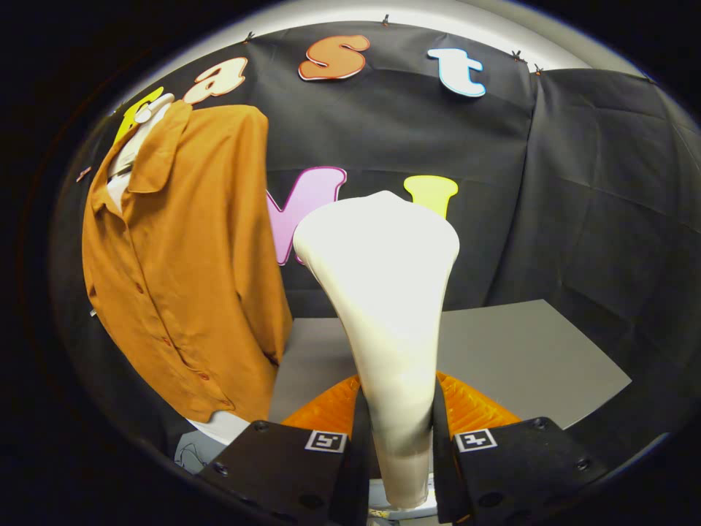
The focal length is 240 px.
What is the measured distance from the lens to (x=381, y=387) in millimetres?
98

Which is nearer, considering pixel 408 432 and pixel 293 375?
pixel 408 432

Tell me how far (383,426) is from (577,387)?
1.108 feet

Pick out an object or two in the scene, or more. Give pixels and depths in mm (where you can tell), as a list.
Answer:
- white mannequin torso (131,150)
- white garment steamer (385,292): 102 mm
- orange-brown button shirt (185,270)
- grey tabletop (536,359): 261 mm

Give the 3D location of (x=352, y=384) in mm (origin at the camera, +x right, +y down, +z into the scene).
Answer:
(-2, 78, 120)

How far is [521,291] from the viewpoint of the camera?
0.769 m

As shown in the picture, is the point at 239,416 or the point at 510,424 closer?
the point at 510,424

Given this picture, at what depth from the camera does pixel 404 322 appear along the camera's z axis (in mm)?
99

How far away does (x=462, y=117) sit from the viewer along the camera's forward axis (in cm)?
57.5

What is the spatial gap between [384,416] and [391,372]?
0.101 ft

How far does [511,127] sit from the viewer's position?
1.902 feet

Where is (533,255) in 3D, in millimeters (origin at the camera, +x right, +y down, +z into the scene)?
(674, -42, 703)

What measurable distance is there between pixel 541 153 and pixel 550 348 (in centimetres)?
79.4

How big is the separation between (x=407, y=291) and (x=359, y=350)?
0.039 m

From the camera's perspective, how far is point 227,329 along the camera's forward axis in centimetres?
26.0

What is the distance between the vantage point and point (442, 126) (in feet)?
1.948

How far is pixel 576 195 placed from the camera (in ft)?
1.629

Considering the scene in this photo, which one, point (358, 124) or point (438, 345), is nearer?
point (438, 345)
